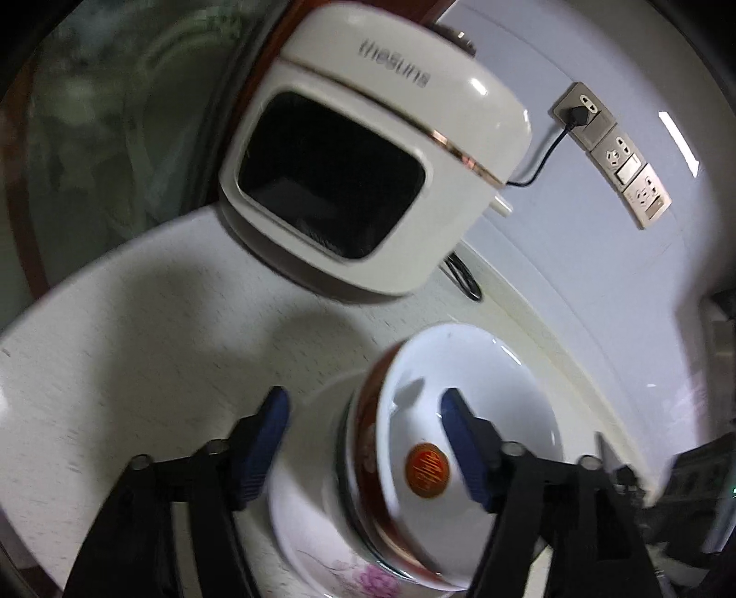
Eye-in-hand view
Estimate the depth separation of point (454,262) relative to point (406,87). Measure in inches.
approx. 12.5 in
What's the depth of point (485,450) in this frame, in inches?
approx. 2.9 in
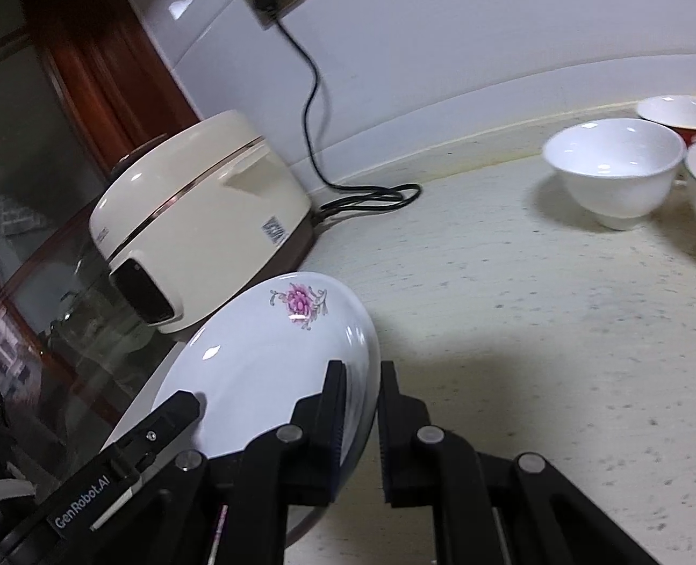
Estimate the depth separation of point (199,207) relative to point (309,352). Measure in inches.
approx. 5.3 in
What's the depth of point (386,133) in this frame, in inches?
approx. 15.7 in
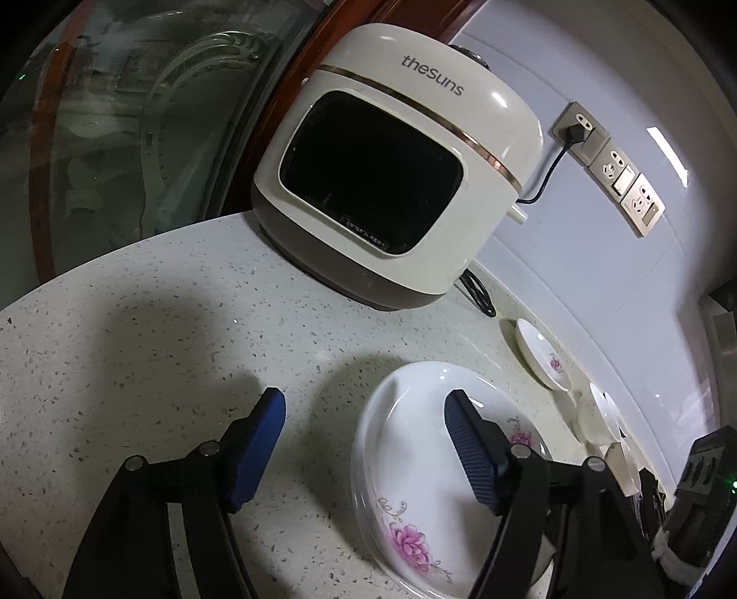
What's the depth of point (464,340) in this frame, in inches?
approx. 12.0 in
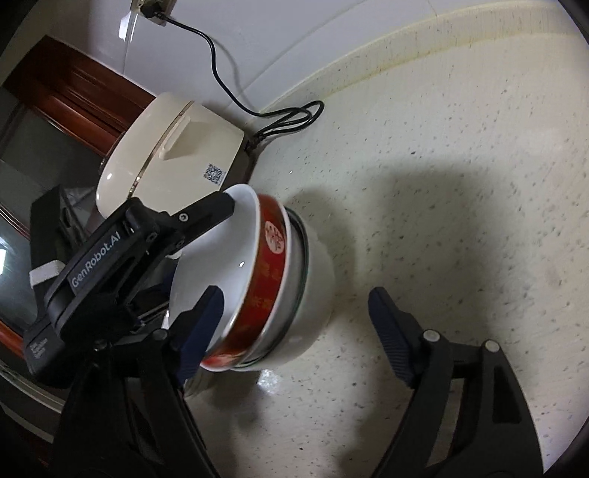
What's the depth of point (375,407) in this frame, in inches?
approx. 3.9 in
